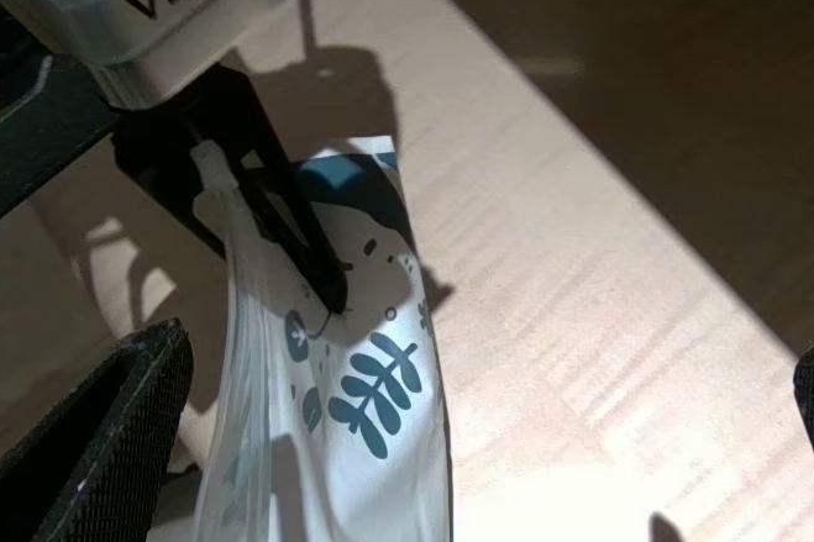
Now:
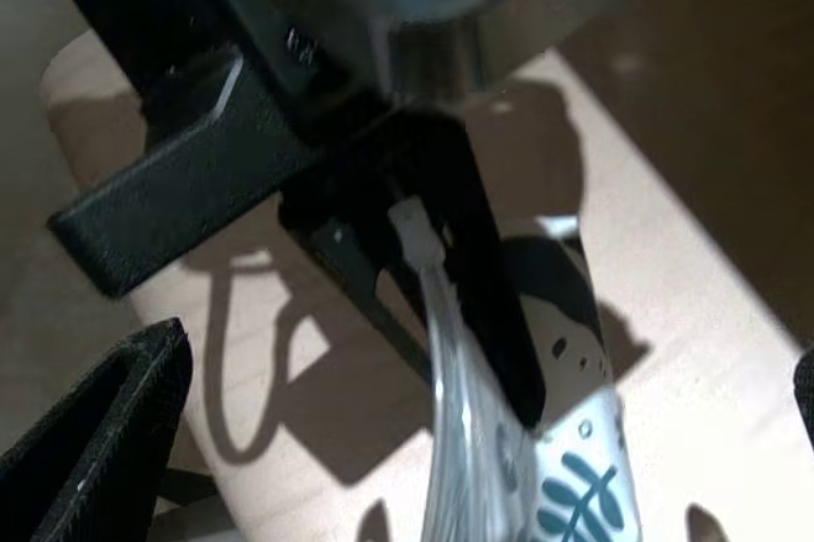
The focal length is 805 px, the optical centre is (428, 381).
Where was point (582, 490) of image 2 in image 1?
moved
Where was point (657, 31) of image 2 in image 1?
out of view
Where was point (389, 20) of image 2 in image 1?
moved
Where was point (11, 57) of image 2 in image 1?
out of view
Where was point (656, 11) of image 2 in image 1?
out of view
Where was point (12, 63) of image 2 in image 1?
out of view
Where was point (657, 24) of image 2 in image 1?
out of view
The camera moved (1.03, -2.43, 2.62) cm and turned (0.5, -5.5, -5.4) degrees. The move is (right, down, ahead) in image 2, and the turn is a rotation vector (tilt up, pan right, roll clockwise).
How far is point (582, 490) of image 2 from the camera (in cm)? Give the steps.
In image 1: it moved, so can't triangulate
Estimated depth ~ 20.2 cm
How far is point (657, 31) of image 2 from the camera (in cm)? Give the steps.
In image 1: out of view, so can't triangulate
Estimated depth ~ 32.7 cm
